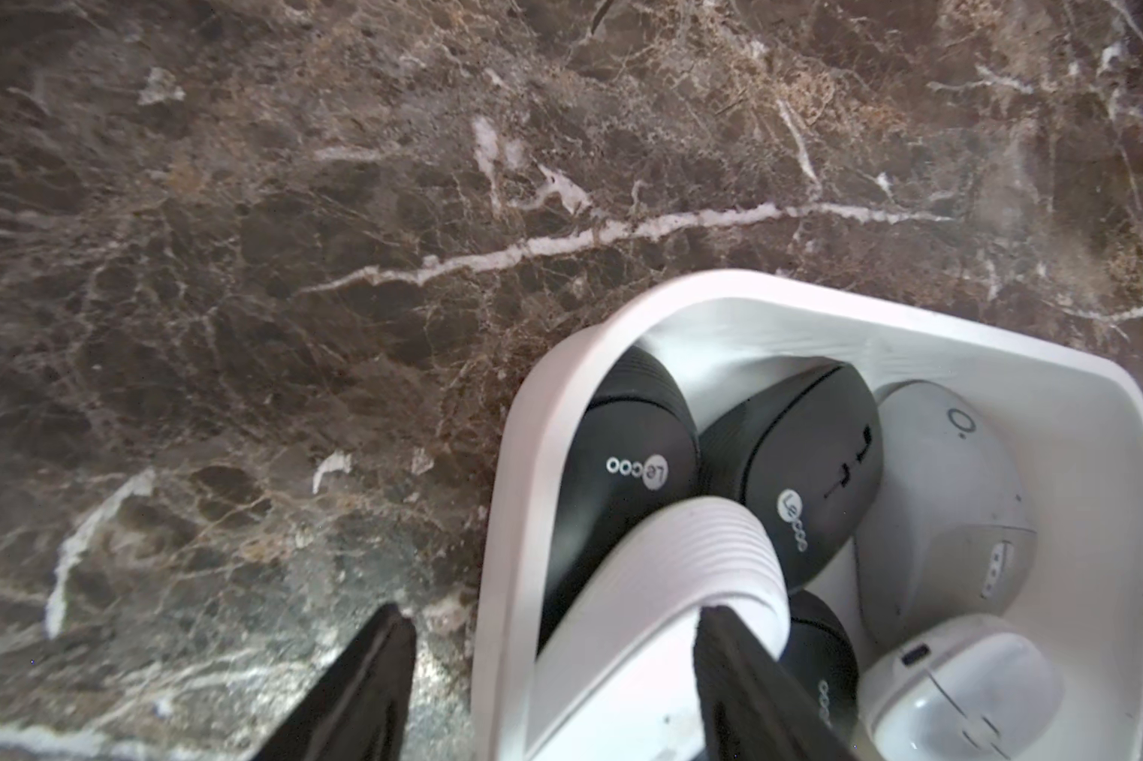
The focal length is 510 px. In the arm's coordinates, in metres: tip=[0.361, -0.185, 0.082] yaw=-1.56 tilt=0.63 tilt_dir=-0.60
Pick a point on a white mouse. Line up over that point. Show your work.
White mouse: pixel (959, 698)
Spot straight below the gripper: (473, 527)
Offset right in the image ≈ 0.142 m
Offset up in the image ≈ -0.052 m
Image right, in the arm's axes = (cos(yaw), sin(yaw)) = (cos(-1.56), sin(-1.56)) = (0.011, -1.000)
Image up, in the arm's axes = (-sin(yaw), cos(yaw)) = (1.000, 0.011)
Move = offset right · image right + offset up · image up = 0.142 · (0.011, -1.000) + (-0.052) · (1.000, 0.011) = (-0.050, -0.143) m
New position = tip + move = (0.361, -0.185) + (-0.050, -0.143) = (0.311, -0.328) m
Length of the move = √((-0.050)² + (-0.143)²) = 0.151 m
Lined up already (within 0.02 m)? 0.151 ≥ 0.02, so no
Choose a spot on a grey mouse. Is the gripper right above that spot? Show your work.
Grey mouse: pixel (944, 542)
Spot straight below the gripper: (473, 527)
Offset right in the image ≈ 0.169 m
Offset up in the image ≈ -0.015 m
Image right, in the arm's axes = (cos(yaw), sin(yaw)) = (cos(-1.56), sin(-1.56)) = (0.011, -1.000)
Image up, in the arm's axes = (-sin(yaw), cos(yaw)) = (1.000, 0.011)
Move = offset right · image right + offset up · image up = 0.169 · (0.011, -1.000) + (-0.015) · (1.000, 0.011) = (-0.013, -0.169) m
New position = tip + move = (0.361, -0.185) + (-0.013, -0.169) = (0.348, -0.354) m
Length of the move = √((-0.013)² + (-0.169)²) = 0.169 m
Lined up (within 0.02 m)? 0.169 ≥ 0.02, so no
